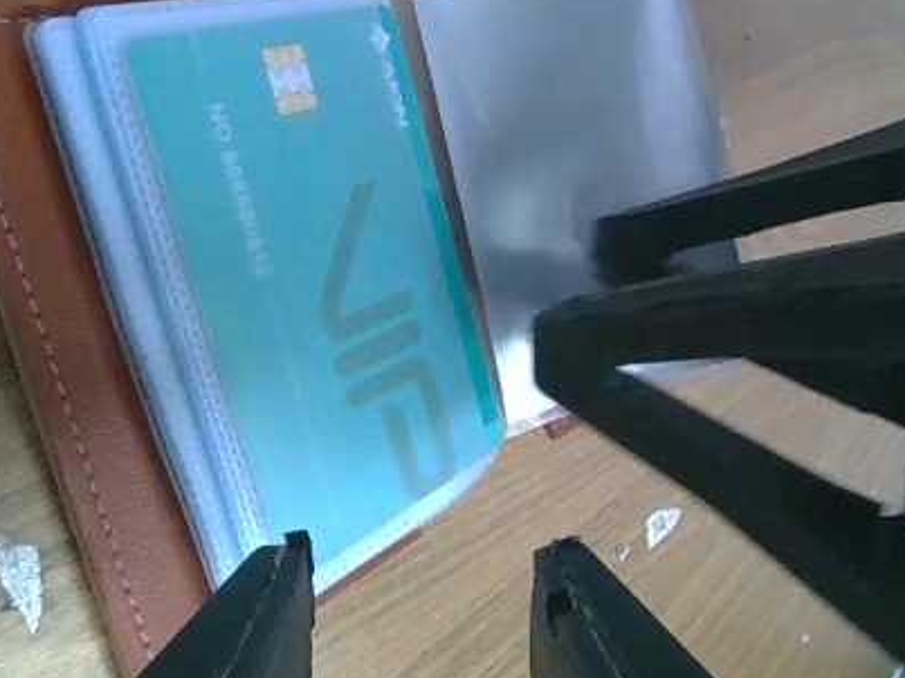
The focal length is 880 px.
Question: To touch the teal credit card near <290, 151> and then the brown wallet, should the gripper travel to the left or right?
Answer: Left.

Question: Suppose a caption reads 'the teal credit card near <290, 151> appears on the right side of the brown wallet'. Is the caption in error?
Answer: No.

Question: Suppose the image is mirrored top-to-bottom; is the teal credit card near <290, 151> then positioned lower in it than the brown wallet?
Answer: Yes.

